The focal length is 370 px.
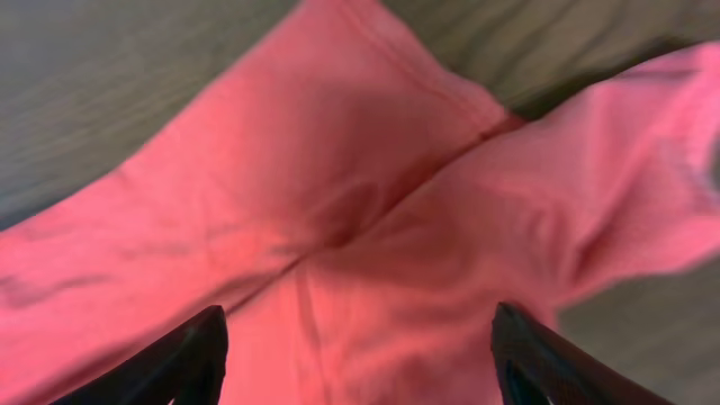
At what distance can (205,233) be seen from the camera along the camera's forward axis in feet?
0.660

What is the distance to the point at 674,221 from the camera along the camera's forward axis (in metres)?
0.177

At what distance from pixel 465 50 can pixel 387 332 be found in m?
0.157

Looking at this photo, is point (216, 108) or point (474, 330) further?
point (216, 108)

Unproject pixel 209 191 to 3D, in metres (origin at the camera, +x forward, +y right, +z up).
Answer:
(0.204, -0.082, 0.005)

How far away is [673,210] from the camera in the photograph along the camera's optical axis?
0.178 metres

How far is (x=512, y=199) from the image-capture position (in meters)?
0.187

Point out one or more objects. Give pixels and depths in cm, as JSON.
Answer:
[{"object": "shirt", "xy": [339, 169], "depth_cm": 19.8}]

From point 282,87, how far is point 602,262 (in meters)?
0.191

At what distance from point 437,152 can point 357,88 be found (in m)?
0.057

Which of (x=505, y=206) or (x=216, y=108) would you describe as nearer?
(x=505, y=206)

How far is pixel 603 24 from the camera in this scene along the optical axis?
19.4 centimetres

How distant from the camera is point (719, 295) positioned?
17.2cm

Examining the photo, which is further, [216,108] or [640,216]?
[216,108]

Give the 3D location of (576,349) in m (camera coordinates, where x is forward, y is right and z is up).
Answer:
(0.069, 0.042, -0.028)

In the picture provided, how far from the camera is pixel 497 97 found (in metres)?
0.195

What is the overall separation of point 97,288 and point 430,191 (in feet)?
0.631

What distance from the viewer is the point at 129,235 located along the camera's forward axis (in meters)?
0.206
